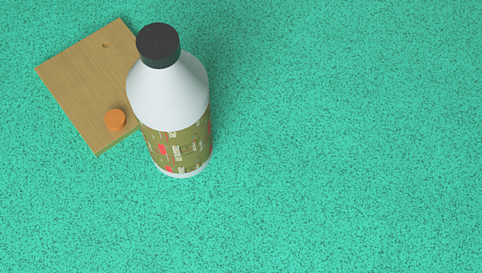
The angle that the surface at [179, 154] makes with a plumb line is 0 deg.
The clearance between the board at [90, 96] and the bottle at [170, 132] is 1.2 cm.
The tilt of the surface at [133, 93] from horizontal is 64 deg.
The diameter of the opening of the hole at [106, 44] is 0.8 cm.
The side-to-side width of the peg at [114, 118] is 2.1 cm.
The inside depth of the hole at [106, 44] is 0.3 cm.
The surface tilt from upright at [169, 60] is 1 deg.
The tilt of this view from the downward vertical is 22 deg.
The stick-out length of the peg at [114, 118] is 0.9 cm.
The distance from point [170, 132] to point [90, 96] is 17.3 cm.
